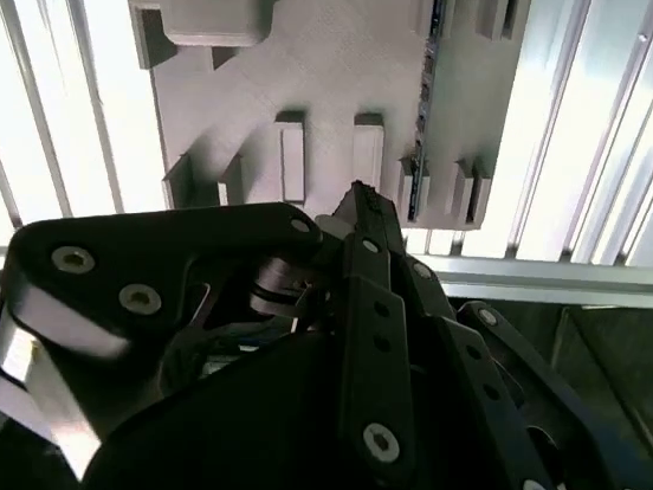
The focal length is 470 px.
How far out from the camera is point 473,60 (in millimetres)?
260

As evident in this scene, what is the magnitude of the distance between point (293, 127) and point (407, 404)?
0.224 meters

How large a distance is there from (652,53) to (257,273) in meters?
0.273

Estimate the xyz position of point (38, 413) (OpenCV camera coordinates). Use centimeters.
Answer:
(-5.3, 3.1, 8.5)

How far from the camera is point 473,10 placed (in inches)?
9.73

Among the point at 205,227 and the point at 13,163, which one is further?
the point at 13,163

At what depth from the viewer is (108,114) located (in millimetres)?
296

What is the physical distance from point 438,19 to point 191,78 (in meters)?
0.142

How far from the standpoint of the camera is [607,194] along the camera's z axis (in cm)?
30.5

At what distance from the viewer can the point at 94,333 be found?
0.071 metres

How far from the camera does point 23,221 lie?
0.343 m

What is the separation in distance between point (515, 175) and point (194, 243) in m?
0.259

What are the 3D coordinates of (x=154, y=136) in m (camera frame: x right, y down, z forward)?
(-0.110, -0.070, 0.302)

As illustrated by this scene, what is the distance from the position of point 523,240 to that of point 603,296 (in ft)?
0.275

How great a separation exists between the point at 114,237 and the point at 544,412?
9.7 centimetres

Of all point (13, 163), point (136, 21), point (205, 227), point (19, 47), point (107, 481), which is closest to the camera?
point (107, 481)

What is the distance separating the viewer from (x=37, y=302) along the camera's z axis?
0.072 m

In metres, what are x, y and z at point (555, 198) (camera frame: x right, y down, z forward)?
(0.153, -0.031, 0.309)

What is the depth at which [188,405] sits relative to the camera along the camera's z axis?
0.220ft

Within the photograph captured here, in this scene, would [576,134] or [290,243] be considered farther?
[576,134]

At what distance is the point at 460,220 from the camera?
0.289 m

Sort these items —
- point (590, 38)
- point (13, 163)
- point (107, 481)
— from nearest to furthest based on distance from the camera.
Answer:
point (107, 481) → point (590, 38) → point (13, 163)
